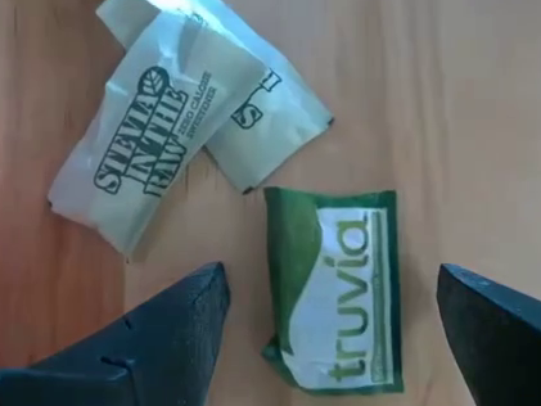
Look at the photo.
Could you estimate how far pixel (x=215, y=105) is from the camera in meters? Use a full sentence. From the lens, pixel (x=215, y=105) is about 0.108 metres away.
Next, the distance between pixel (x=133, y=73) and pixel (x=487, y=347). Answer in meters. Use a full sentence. Measured in 3D, the distance from pixel (x=133, y=73) to pixel (x=487, y=347) is 0.105 metres.
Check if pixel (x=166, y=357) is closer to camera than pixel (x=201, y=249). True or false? True.
